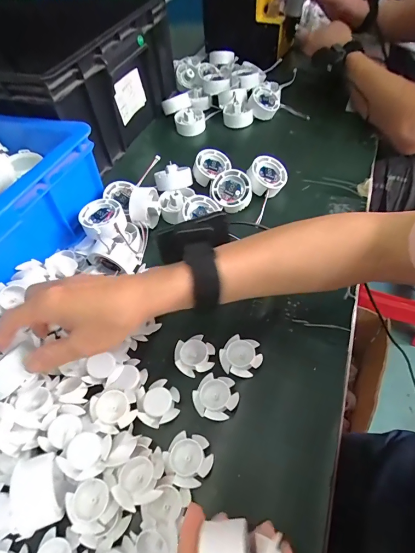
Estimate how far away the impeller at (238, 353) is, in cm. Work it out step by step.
Endpoints: (218, 356), (263, 356)
True size ≈ 4.4 cm
Apparent size = 263 - 218 = 45 px
Focal length ≈ 330 px
Depth = focal length × true size / apparent size = 330 × 4.4 / 45 = 32.3 cm
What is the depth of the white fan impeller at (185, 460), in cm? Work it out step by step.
Endpoints: (184, 431), (184, 488)
True size ≈ 4.9 cm
Apparent size = 488 - 431 = 57 px
Depth = focal length × true size / apparent size = 330 × 4.9 / 57 = 28.4 cm
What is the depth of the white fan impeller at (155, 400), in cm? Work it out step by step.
Endpoints: (158, 380), (157, 428)
True size ≈ 4.6 cm
Apparent size = √((158 - 157)² + (428 - 380)²) = 48 px
Depth = focal length × true size / apparent size = 330 × 4.6 / 48 = 31.6 cm
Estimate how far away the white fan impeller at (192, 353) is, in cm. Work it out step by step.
Endpoints: (194, 336), (194, 377)
True size ≈ 4.3 cm
Apparent size = 377 - 336 = 41 px
Depth = focal length × true size / apparent size = 330 × 4.3 / 41 = 34.6 cm
